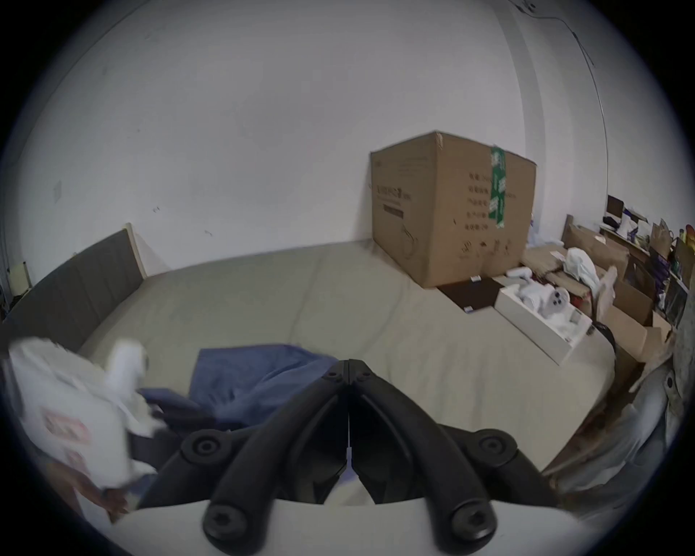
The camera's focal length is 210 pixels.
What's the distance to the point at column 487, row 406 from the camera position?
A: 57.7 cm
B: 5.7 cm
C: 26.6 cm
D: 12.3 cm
C
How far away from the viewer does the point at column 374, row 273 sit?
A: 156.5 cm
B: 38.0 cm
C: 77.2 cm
C
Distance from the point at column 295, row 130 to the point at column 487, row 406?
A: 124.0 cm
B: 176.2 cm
A
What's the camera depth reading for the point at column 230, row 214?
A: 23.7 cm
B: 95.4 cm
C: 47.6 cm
B
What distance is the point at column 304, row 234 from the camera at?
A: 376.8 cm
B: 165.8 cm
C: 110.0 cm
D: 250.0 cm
C
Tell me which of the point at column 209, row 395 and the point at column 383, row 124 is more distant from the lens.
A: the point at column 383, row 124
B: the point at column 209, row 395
A
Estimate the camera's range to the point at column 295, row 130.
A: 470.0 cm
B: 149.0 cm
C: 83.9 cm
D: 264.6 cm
C
